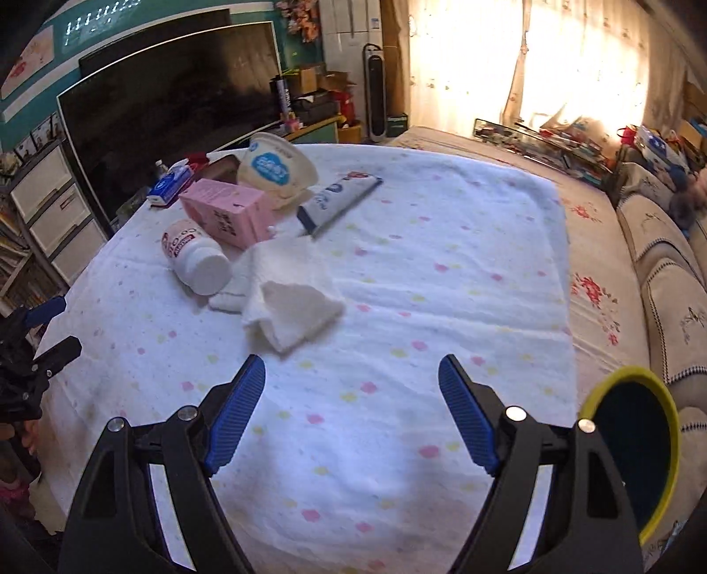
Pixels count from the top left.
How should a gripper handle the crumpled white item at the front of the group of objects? Pinch a raised fold gently
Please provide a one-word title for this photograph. Tabletop
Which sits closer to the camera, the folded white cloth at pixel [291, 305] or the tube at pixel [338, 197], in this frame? the folded white cloth
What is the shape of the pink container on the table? A rectangular box
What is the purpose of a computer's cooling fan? To prevent overheating
